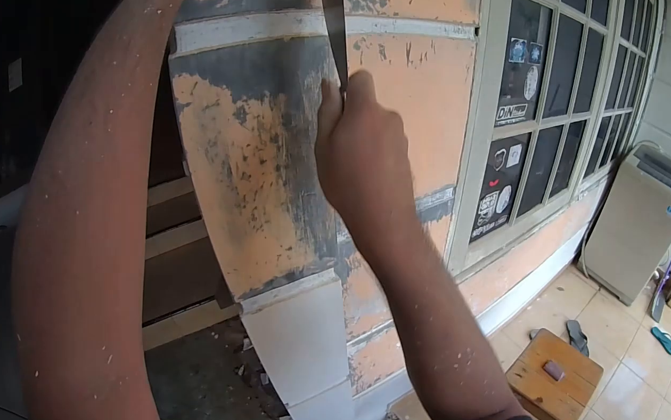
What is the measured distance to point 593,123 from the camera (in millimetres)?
933

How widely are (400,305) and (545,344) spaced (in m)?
0.937

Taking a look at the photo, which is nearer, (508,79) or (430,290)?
(430,290)

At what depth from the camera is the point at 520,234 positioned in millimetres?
987

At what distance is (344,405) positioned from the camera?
2.428 feet

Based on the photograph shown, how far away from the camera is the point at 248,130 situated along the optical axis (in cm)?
31.0

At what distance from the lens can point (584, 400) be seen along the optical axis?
2.086 ft

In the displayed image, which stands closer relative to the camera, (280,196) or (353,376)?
(280,196)

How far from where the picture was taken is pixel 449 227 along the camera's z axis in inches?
27.87

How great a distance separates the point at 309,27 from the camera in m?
0.289

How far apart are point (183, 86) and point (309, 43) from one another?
12.8 cm

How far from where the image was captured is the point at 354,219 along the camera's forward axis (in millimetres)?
239

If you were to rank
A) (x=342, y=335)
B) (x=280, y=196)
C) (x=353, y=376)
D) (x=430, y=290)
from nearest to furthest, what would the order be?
(x=430, y=290)
(x=280, y=196)
(x=342, y=335)
(x=353, y=376)

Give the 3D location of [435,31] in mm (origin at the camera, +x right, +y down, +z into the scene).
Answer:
(149, -287, 447)

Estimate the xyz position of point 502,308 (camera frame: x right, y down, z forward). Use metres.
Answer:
(0.754, 0.453, 1.305)

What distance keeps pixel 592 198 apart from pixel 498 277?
943 mm

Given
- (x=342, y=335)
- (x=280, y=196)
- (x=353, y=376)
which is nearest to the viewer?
(x=280, y=196)

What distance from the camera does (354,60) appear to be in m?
0.396

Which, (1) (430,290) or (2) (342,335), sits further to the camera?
(2) (342,335)

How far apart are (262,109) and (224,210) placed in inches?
4.45

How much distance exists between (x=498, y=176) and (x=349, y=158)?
659 millimetres

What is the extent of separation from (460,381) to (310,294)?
271 mm

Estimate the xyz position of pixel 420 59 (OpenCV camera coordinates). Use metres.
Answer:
(0.121, -0.229, 0.443)
